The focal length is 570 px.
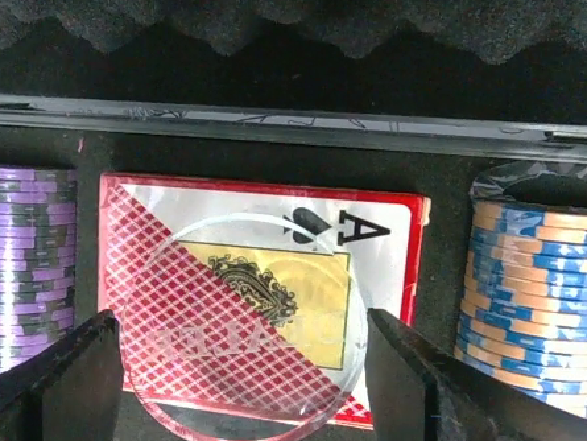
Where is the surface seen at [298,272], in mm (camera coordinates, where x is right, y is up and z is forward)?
(1, -14, 155)

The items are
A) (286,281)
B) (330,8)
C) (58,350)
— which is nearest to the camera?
(58,350)

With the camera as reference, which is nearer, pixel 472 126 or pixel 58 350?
pixel 58 350

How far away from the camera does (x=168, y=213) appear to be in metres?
0.158

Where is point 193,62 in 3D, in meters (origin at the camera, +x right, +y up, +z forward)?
(-0.027, 0.041, 0.151)

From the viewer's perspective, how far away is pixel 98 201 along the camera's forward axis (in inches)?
6.66

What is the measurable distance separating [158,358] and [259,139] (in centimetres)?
6.9

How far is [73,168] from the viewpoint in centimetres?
16.9

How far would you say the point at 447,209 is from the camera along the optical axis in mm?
154

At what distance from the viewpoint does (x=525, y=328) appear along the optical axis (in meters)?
0.141

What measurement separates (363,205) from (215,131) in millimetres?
46

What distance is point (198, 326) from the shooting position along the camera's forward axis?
6.29 inches

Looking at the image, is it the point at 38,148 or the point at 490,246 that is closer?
the point at 490,246

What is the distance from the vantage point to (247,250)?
15.6 cm

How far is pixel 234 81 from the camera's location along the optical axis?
0.495ft

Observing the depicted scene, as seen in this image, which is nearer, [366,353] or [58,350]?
[58,350]

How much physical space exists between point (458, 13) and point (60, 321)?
0.138 meters

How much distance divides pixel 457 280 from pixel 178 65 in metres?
0.093

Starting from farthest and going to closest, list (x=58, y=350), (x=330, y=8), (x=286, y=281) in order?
(x=286, y=281), (x=330, y=8), (x=58, y=350)

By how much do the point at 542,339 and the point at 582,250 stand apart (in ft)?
0.075

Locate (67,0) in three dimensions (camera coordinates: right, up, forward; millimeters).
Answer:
(-56, 54, 140)

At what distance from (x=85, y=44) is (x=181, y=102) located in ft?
0.101

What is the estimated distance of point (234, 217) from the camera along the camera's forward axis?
0.156 metres
